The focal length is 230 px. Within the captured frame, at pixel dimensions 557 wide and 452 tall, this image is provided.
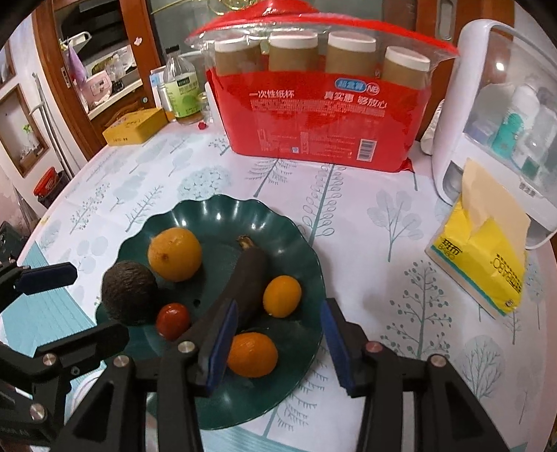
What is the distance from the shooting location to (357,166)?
316 mm

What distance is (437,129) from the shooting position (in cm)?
27.8

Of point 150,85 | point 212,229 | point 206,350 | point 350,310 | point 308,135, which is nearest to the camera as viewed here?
point 206,350

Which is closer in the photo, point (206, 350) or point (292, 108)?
point (206, 350)

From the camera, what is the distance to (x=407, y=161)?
1.052 feet

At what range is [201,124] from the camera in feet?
1.412

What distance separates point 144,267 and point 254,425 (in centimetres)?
17.4

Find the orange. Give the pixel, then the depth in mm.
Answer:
[174,254], 187 mm

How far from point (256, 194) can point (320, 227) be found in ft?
0.318

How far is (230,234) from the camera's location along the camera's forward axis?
9.72 inches

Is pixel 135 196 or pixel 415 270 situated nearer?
pixel 415 270

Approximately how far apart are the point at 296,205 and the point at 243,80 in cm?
17.0

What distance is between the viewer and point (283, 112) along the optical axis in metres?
0.263

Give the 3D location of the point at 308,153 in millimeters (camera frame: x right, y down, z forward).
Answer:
(43, -106, 317)

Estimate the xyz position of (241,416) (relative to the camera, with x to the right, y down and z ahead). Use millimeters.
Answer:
(-29, 142, 124)

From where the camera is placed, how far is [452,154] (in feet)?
0.690

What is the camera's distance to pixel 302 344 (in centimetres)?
16.1

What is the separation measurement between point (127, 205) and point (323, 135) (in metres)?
0.316
